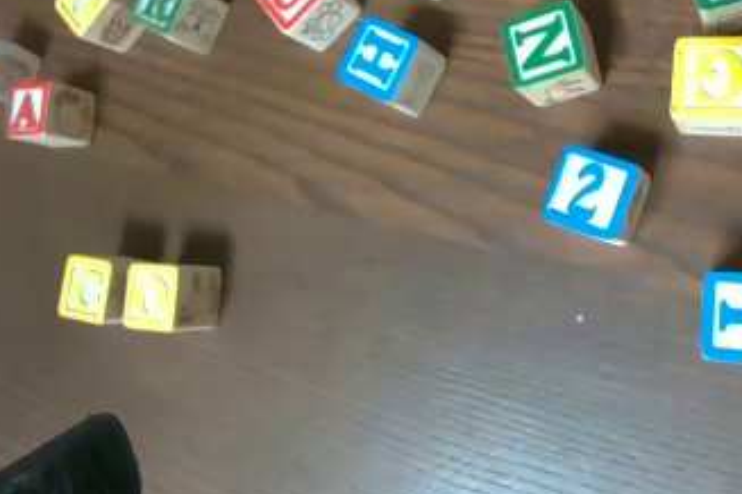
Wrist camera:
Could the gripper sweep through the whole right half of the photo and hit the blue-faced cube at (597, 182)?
yes
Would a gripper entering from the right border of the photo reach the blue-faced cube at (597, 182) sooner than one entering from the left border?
yes
